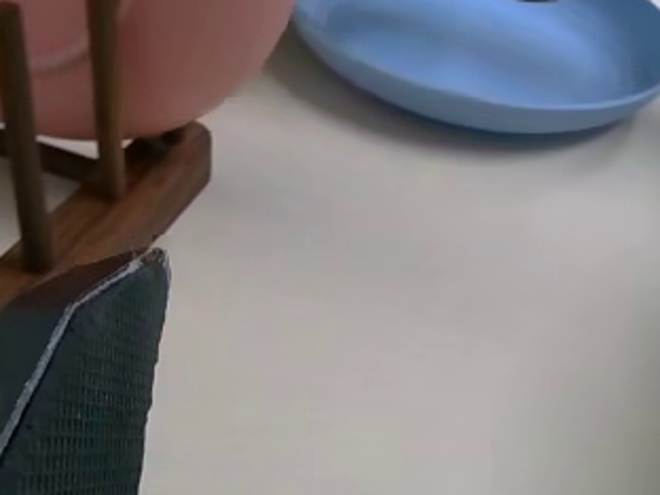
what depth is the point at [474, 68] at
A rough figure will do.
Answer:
about 41 cm
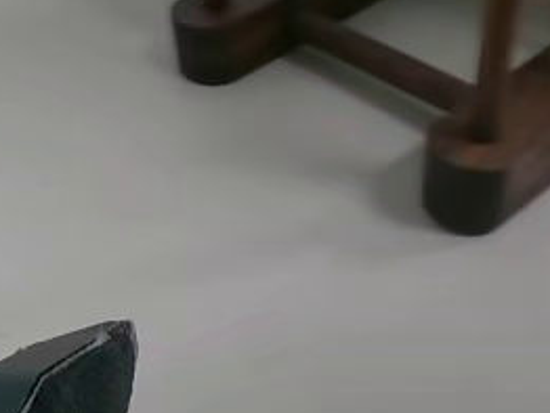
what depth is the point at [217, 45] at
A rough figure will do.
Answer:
about 26 cm
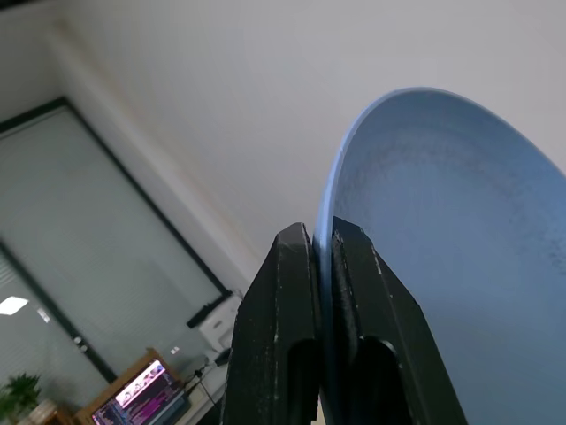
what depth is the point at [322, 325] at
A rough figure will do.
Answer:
about 7 cm
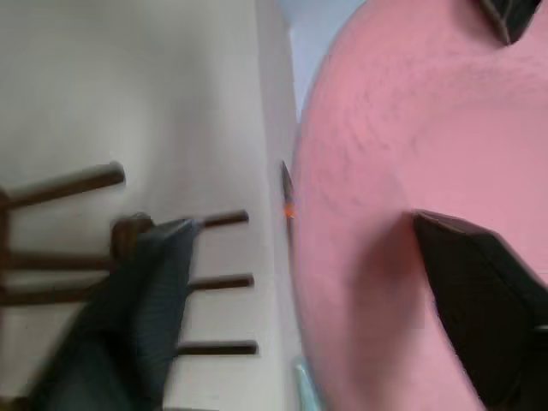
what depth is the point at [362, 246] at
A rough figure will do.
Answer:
about 10 cm
